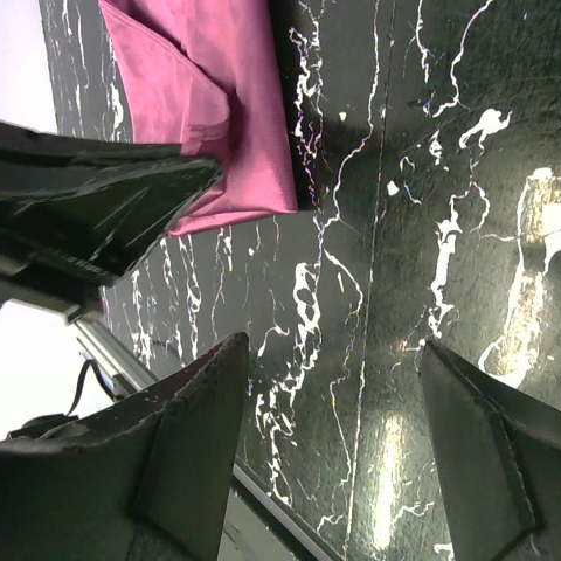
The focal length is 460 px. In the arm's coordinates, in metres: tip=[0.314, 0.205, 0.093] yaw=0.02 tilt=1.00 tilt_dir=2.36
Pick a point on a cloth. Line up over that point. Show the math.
Cloth: pixel (198, 64)
Going straight down, the gripper lands at: (466, 300)
Offset right in the image: about -0.210 m
Offset up in the image: about 0.134 m
Image right, in the arm's axes = (cos(yaw), sin(yaw)) = (cos(0.02), sin(0.02)) = (1.000, 0.020)
Image up, in the arm's axes = (-sin(yaw), cos(yaw)) = (-0.020, 1.000)
Move = offset right * image right + offset up * image up = -0.210 * (1.000, 0.020) + 0.134 * (-0.020, 1.000) = (-0.213, 0.130) m
Goal = tip + move = (0.314, 0.205) + (-0.213, 0.130) = (0.101, 0.335) m
Distance to move = sqrt((-0.213)^2 + 0.130^2) = 0.250 m
Already lined up (within 0.02 m)? 0.250 >= 0.02, so no
